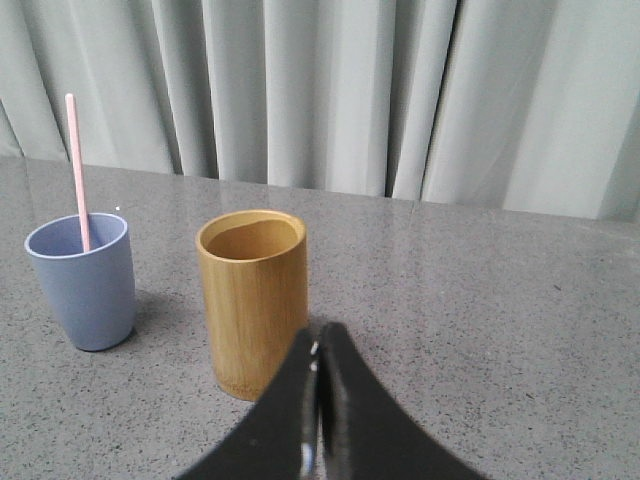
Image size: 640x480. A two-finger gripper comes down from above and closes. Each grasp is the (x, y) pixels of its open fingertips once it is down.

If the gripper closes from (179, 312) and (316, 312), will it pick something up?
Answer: No

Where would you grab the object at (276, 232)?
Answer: [[194, 272], [313, 263]]

